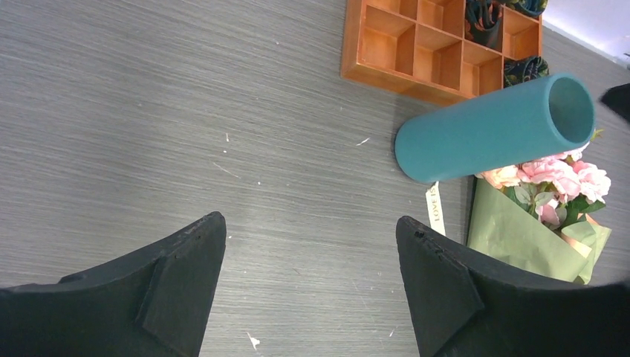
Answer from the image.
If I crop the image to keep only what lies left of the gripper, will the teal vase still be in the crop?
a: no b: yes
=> a
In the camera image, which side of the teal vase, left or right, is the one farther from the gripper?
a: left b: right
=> b
